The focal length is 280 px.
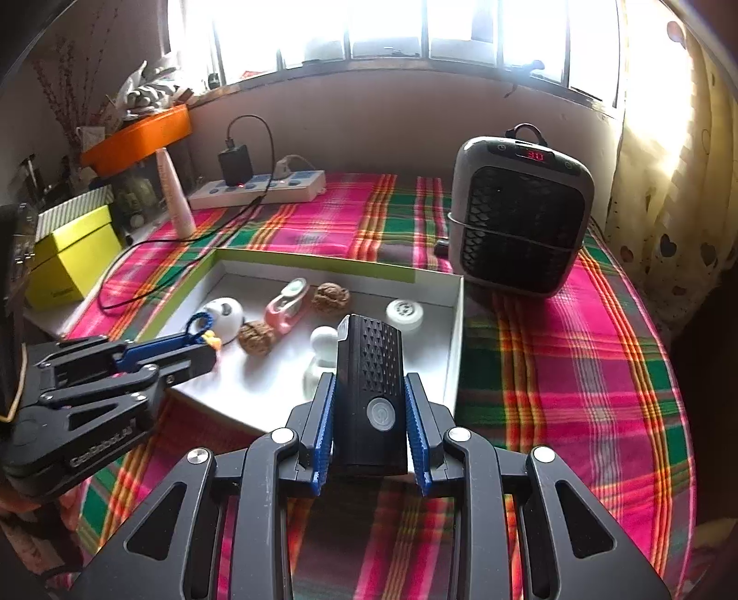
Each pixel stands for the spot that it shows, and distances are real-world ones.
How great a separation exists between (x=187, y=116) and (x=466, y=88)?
0.560 m

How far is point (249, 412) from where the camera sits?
175 millimetres

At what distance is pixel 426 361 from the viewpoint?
197 millimetres

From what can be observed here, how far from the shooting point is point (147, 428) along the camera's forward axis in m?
0.085

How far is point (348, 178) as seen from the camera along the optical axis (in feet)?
1.473

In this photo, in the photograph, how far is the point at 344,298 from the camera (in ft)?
0.702

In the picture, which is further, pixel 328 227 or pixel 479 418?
pixel 328 227

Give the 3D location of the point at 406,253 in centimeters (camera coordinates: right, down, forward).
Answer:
(4.0, -5.7, 28.4)

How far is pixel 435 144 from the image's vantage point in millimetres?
444

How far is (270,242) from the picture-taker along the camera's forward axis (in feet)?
1.027

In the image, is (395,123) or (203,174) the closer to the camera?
(395,123)

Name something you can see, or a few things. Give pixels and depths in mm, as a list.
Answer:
- ribbed black light [369,369]: 107 mm

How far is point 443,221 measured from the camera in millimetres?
337

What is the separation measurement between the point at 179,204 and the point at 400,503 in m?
0.433

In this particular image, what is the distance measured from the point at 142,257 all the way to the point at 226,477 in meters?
0.438

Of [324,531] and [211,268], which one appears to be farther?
[211,268]

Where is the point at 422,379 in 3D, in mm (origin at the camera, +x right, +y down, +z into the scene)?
(38, 48, 187)

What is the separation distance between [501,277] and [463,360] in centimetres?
8.2
